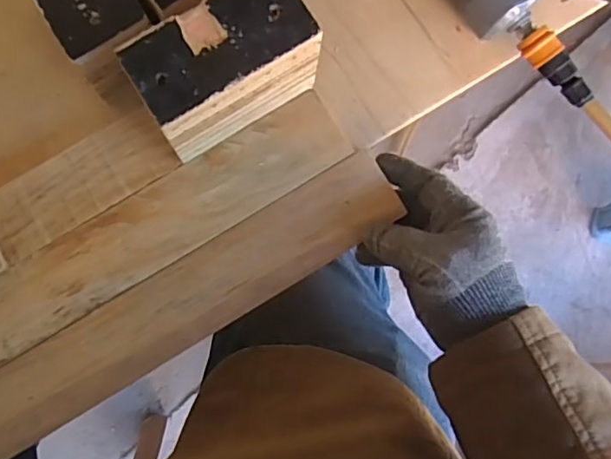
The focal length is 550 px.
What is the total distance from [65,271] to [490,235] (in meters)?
0.30

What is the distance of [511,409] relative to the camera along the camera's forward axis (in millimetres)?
360

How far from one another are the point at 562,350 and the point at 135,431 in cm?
80.9

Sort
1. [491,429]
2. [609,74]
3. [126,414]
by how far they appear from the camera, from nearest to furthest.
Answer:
[491,429] < [126,414] < [609,74]

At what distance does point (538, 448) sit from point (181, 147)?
0.29 m

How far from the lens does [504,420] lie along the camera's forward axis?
362 millimetres

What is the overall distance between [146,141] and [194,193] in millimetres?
55

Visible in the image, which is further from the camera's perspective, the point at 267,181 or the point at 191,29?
the point at 267,181

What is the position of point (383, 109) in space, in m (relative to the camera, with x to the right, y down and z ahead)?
(0.060, -0.097, 0.444)

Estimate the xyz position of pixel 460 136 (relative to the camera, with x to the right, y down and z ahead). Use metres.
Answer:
(0.285, -0.177, 1.063)

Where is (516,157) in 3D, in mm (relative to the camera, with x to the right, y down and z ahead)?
(383, -136, 1055)

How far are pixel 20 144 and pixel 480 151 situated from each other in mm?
846

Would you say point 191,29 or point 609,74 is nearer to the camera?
point 191,29

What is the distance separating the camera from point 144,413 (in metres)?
0.97

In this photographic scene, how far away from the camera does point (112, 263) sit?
398 millimetres

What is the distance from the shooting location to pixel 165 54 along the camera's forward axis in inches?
13.04

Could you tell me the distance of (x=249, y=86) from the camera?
1.142ft

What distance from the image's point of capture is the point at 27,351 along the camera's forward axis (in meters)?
0.39

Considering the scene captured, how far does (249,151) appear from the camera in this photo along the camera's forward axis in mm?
416

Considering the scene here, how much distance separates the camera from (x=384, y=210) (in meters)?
0.42

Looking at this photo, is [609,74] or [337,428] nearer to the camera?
[337,428]

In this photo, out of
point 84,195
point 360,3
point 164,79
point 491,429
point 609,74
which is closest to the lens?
point 164,79

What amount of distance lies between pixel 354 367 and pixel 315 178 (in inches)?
6.31
